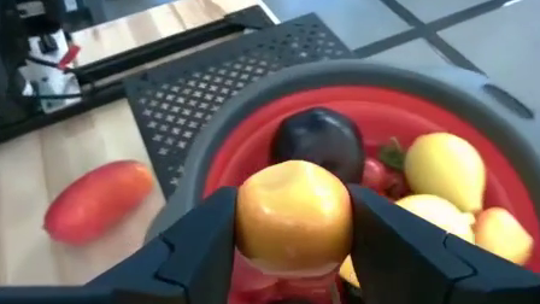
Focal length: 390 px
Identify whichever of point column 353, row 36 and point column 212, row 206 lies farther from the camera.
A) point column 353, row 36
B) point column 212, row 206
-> A
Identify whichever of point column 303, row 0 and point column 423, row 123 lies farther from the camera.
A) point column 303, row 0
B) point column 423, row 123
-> A
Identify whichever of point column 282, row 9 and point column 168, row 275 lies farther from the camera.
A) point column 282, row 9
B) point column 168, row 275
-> A
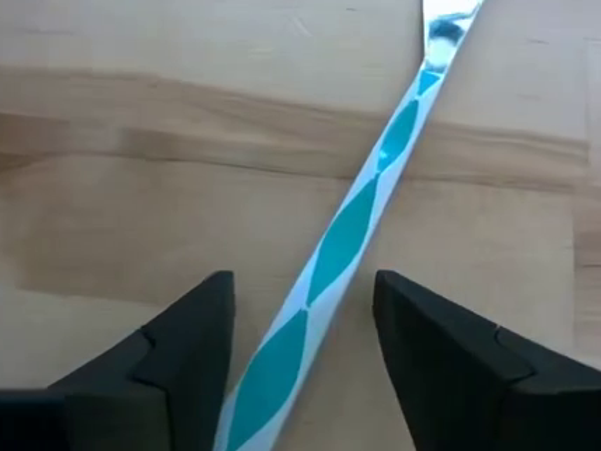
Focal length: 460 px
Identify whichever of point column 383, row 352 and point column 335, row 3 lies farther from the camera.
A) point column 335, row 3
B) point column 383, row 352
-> A
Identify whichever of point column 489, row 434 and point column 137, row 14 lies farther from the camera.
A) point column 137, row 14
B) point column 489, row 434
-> A
